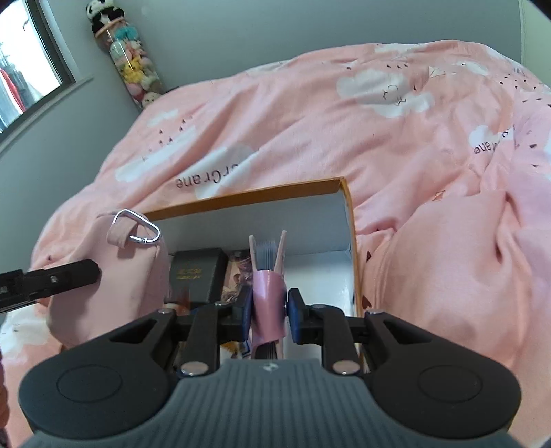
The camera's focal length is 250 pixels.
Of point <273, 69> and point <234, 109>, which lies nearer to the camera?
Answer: Point <234, 109>.
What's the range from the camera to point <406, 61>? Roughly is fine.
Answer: 0.57 meters.
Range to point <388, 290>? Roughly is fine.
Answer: 0.21 meters.
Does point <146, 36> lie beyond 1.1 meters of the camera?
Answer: Yes.
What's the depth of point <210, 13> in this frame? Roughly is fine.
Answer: 1.29 meters.
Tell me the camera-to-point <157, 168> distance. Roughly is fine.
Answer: 0.45 meters.
